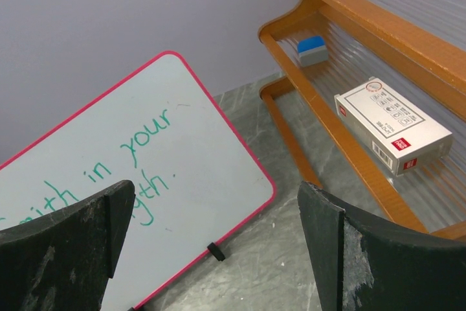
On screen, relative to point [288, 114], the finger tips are lower.
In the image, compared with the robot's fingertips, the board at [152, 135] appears higher.
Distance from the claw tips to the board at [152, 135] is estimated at 31.2cm.
